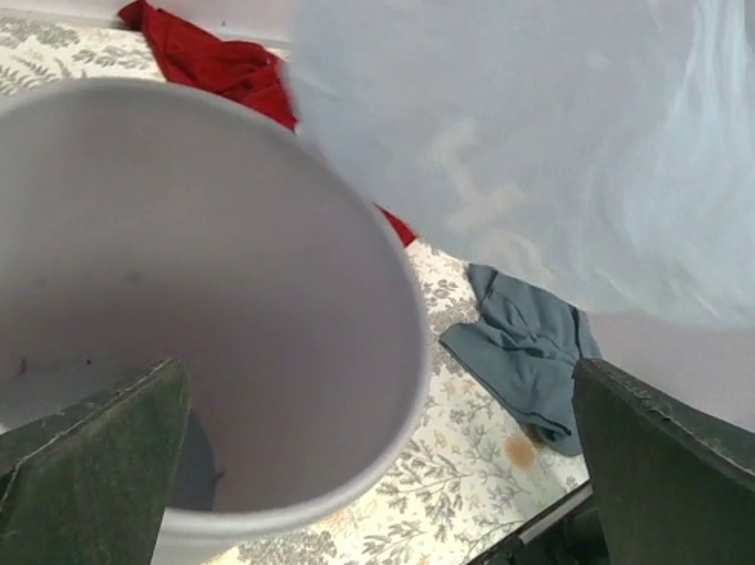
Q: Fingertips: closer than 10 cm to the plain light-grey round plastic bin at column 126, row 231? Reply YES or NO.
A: NO.
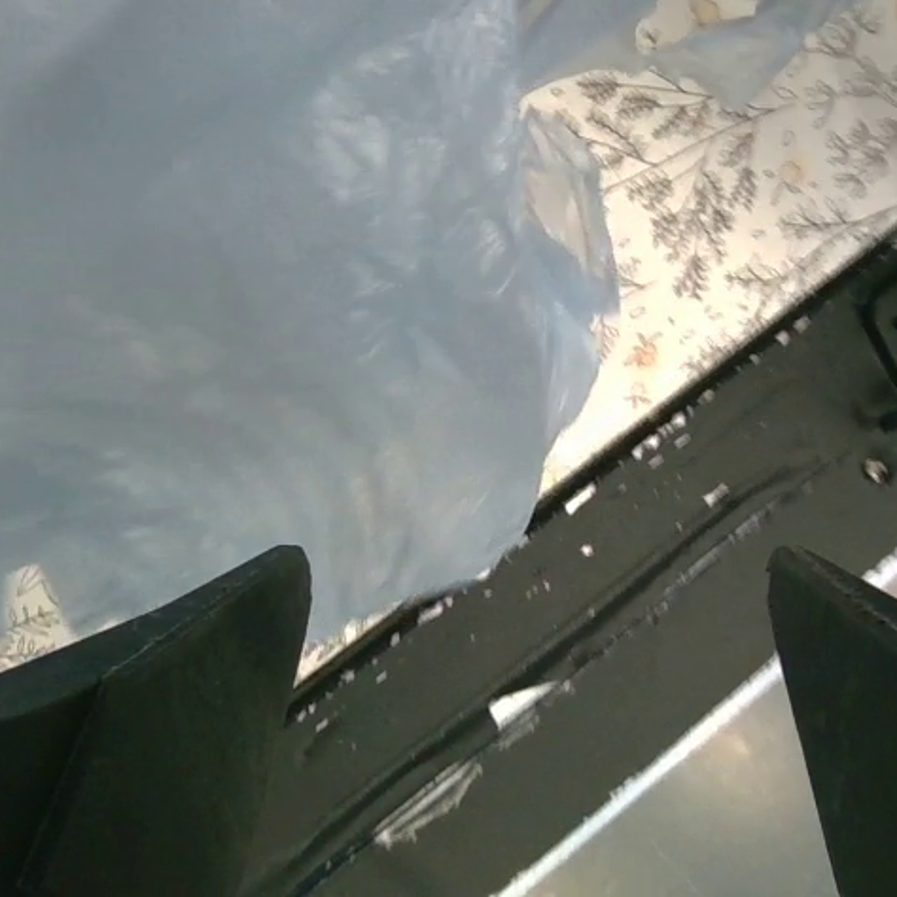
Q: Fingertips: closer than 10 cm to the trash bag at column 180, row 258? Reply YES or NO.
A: NO.
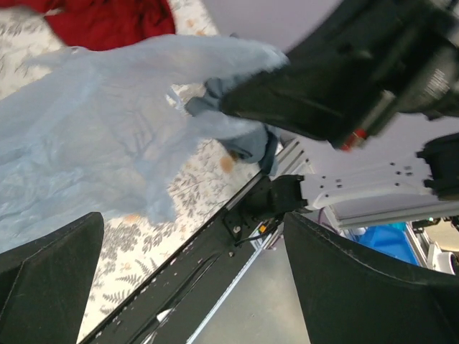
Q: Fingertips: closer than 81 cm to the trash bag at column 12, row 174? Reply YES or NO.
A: YES.
